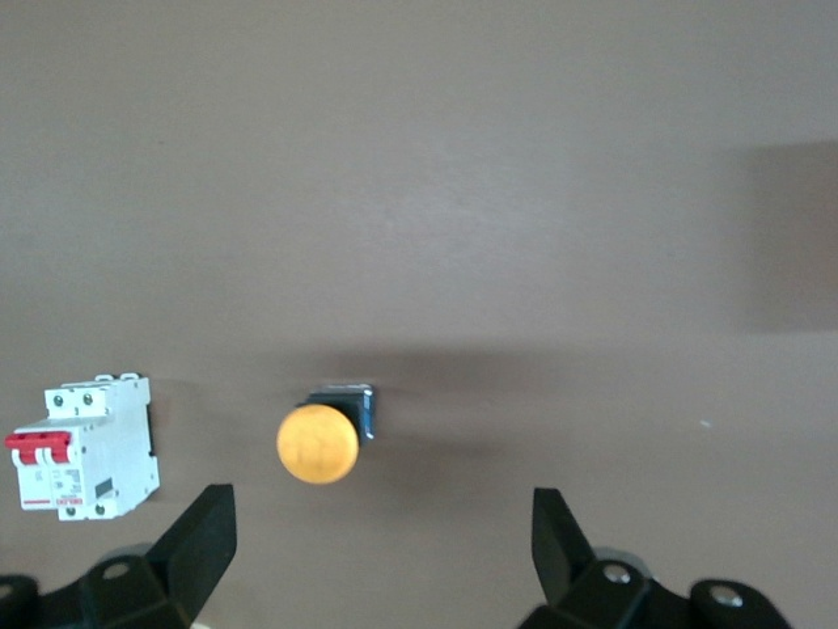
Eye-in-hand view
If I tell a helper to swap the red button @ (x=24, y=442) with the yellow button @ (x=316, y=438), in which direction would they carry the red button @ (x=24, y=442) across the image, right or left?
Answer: right
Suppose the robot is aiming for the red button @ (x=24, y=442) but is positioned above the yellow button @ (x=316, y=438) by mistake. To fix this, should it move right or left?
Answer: left
